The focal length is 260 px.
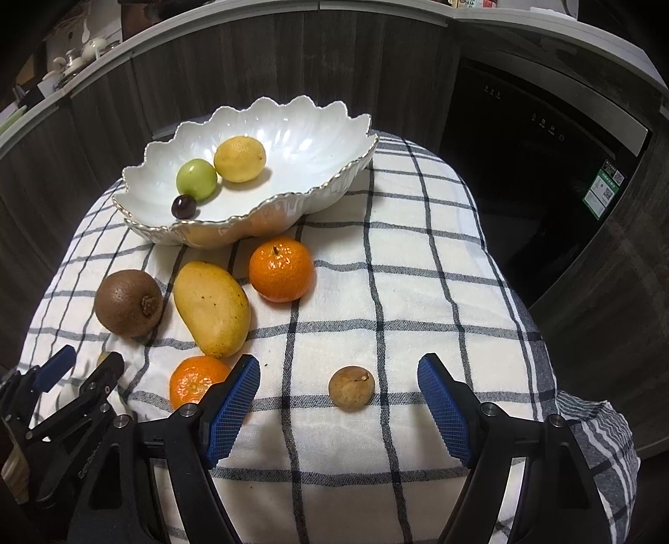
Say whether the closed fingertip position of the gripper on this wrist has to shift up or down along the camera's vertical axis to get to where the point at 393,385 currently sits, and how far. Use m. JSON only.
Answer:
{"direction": "down", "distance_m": 0.026}

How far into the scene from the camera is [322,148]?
11.39 inches

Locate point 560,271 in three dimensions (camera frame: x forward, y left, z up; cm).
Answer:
(33.9, -40.4, 3.1)

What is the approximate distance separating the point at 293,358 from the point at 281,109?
0.336 m

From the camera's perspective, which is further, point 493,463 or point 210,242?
point 210,242

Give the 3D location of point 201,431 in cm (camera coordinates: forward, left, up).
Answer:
(6.5, 4.4, -4.6)

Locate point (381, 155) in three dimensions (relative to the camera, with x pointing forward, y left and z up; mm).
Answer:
(323, -60, 185)

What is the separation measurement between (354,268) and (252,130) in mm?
270

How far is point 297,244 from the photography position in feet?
0.590

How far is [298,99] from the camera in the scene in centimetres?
29.1

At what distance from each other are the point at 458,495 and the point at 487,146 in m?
0.662

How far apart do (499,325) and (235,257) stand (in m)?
0.234

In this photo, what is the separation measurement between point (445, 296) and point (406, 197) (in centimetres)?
13.1

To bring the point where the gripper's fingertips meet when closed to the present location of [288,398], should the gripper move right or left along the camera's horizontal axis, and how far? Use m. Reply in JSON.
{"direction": "left", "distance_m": 0.032}

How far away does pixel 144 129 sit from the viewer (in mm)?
577

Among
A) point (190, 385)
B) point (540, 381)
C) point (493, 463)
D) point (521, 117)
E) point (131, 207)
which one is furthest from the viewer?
point (521, 117)

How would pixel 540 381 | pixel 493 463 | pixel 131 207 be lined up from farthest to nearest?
pixel 131 207 > pixel 540 381 > pixel 493 463

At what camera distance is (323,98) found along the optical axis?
61.9 centimetres

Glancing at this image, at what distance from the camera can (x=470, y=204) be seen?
0.891 ft

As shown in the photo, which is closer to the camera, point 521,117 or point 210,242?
point 210,242

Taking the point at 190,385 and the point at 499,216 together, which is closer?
the point at 190,385

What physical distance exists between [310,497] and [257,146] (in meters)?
0.308

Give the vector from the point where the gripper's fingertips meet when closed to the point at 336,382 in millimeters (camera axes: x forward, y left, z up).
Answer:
(10, 2, -16)

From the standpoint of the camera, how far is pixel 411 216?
0.823ft

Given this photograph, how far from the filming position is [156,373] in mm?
148

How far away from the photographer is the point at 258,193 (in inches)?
10.11

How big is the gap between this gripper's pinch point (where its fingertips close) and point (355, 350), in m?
0.043
